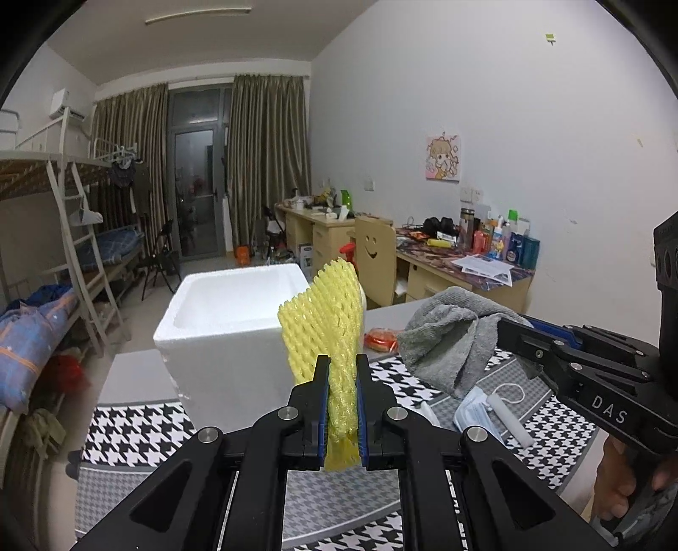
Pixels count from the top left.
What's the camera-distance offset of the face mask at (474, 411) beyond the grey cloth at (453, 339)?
4.7 in
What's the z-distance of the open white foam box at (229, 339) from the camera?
8.6 in
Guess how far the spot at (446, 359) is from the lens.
6.1 in
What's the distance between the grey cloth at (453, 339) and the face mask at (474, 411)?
7.6 in
